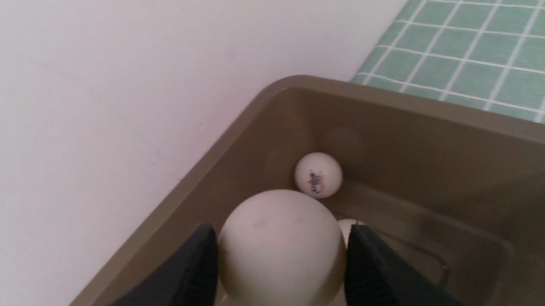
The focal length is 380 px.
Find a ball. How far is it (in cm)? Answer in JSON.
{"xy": [318, 171], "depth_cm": 32.3}
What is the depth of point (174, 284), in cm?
8.1
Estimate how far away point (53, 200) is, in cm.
21.6
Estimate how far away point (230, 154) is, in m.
0.284
